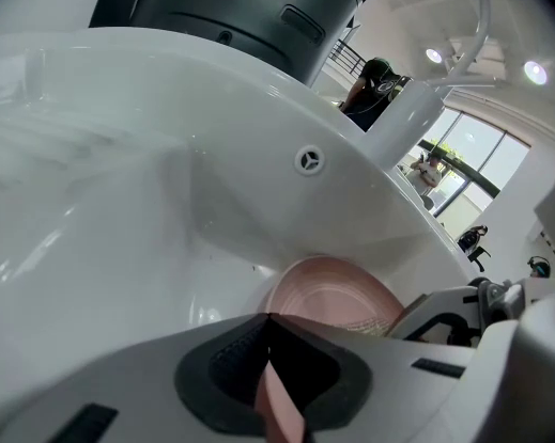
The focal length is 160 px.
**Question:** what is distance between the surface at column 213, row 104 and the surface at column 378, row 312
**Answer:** Roughly 12.4 in.

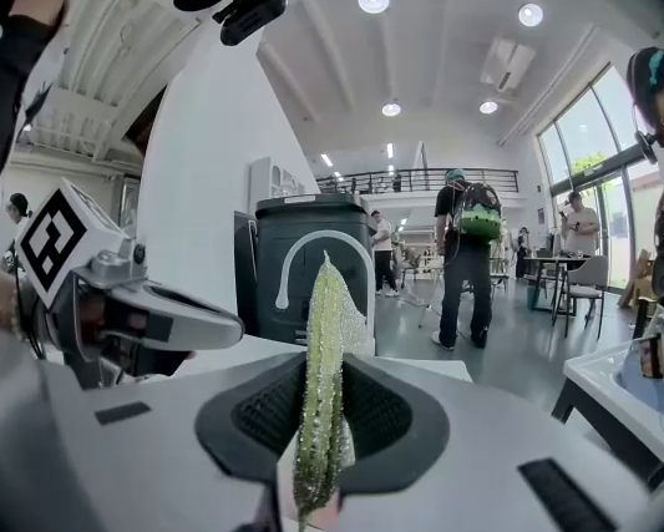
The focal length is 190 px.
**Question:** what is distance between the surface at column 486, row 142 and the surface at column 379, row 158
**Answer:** Roughly 142.0 in.

